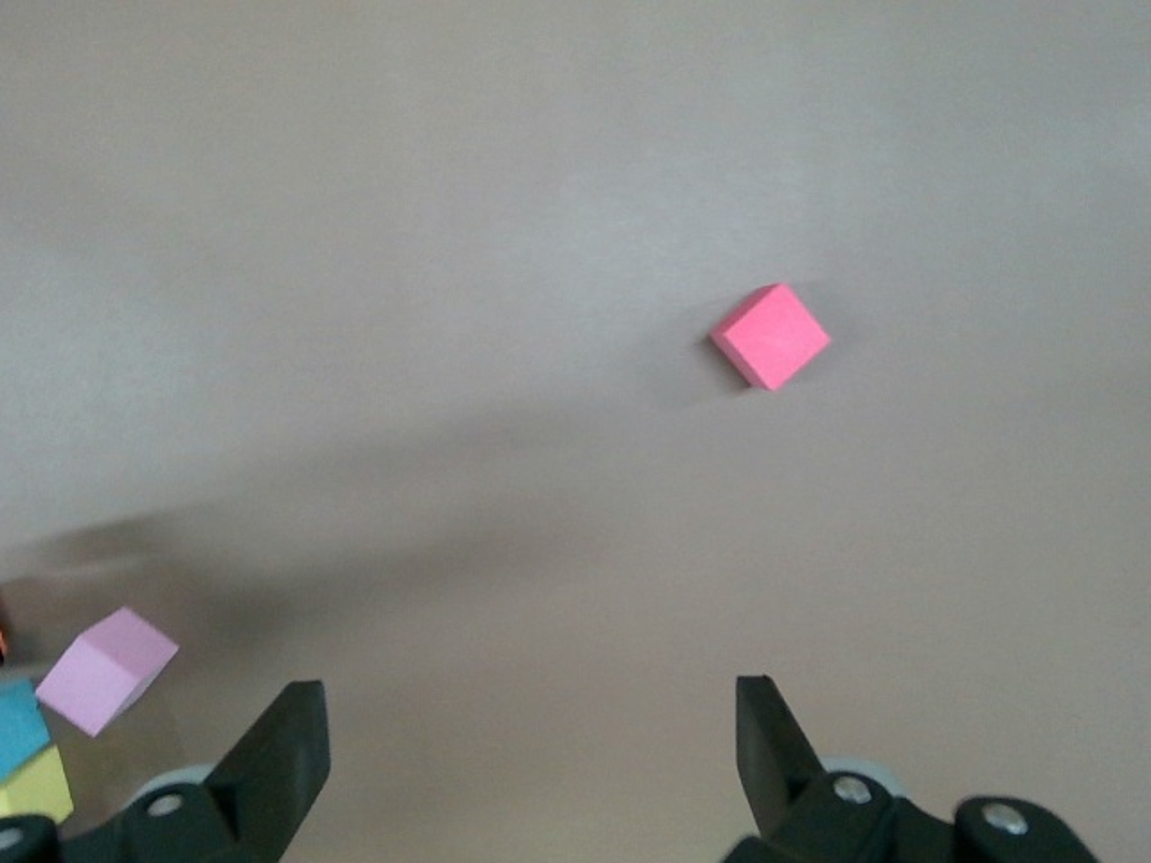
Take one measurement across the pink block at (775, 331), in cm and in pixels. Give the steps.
Physical size ~ 6.6 cm
Edges: (737, 365), (803, 307)
Size in the image = sqrt((803 - 737)**2 + (365 - 307)**2) = 88 px
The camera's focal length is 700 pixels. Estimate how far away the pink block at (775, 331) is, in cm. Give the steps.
Distance from the camera = focal length * physical size / size in the image = 700 * 6.6 / 88 = 52.5 cm
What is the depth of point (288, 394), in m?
0.583
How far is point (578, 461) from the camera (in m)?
0.597
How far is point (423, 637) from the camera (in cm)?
61.7
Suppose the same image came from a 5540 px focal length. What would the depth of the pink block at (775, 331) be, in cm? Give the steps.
Distance from the camera = focal length * physical size / size in the image = 5540 * 6.6 / 88 = 415.5 cm
